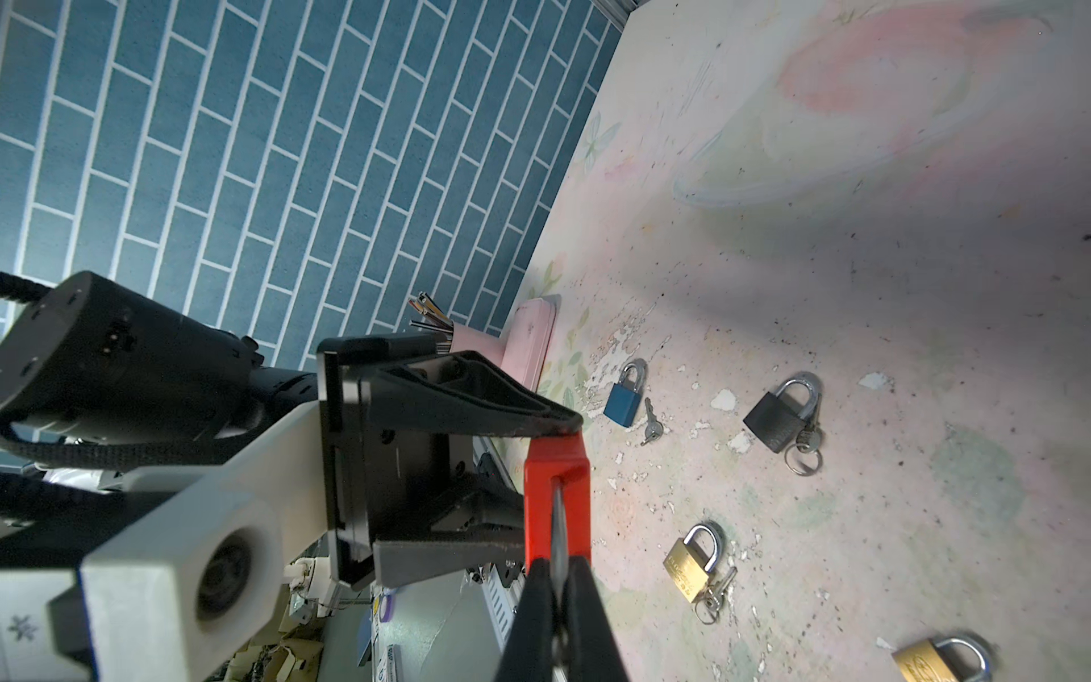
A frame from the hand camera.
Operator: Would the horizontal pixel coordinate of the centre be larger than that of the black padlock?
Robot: No.
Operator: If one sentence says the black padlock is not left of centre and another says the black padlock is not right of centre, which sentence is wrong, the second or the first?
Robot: The second.
